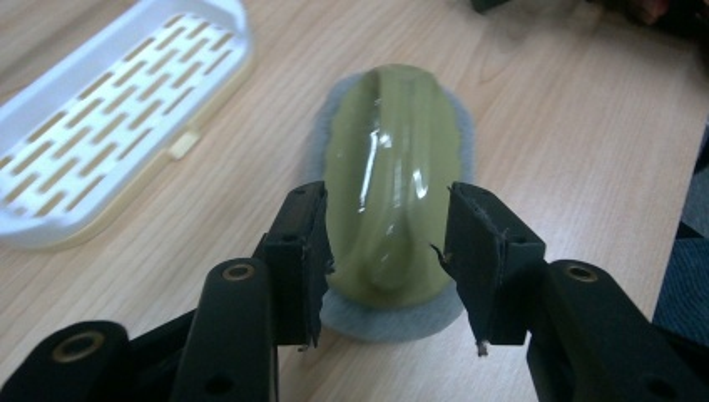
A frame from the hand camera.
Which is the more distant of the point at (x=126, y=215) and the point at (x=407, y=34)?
point at (x=407, y=34)
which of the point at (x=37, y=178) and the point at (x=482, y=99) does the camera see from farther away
point at (x=482, y=99)
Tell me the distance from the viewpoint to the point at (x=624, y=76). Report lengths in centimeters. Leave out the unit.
23.0
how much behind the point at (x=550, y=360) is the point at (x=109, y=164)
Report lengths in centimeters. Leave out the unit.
11.0
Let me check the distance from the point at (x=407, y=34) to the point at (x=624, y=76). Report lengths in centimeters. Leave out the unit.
14.1
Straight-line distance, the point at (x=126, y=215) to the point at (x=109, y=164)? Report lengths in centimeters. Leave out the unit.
2.6
